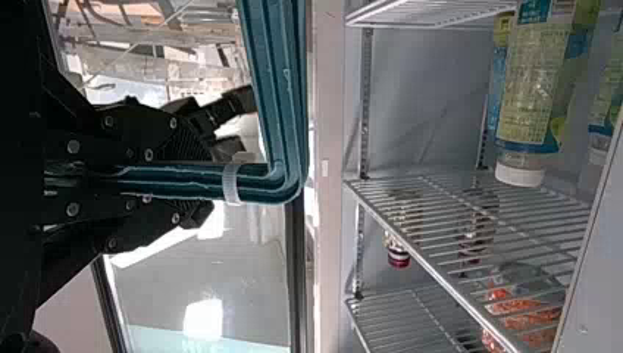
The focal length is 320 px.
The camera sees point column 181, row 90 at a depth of 103 cm.
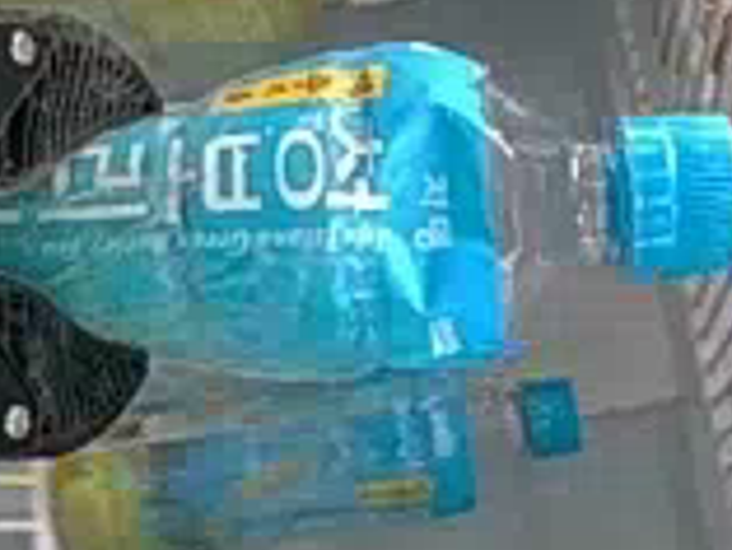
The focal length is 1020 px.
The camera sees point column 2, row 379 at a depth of 16 cm.
